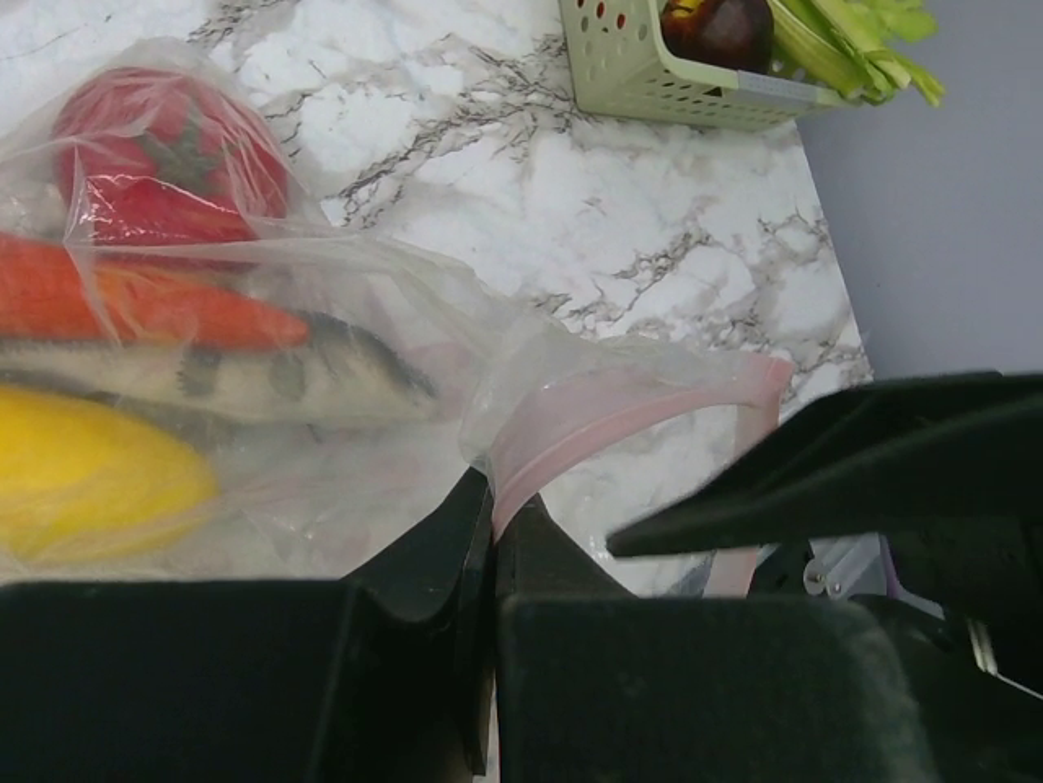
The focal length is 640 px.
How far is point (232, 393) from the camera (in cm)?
25.7
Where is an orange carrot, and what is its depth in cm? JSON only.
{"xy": [49, 302], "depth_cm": 22.3}
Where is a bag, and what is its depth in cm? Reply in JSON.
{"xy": [248, 387], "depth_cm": 25.9}
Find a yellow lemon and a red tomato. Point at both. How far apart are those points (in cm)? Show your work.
Yellow lemon: at (95, 485), depth ≈ 22.7 cm
Red tomato: at (165, 162), depth ≈ 23.3 cm
Gap in the image plane ≈ 12.0 cm
Depth gap = 23.3 - 22.7 = 0.6 cm
Straight-line distance = √(gap in the image plane² + depth gap²) = √(12.0² + 0.6²) = 12.0 cm
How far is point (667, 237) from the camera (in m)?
0.45
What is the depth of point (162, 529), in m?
0.25
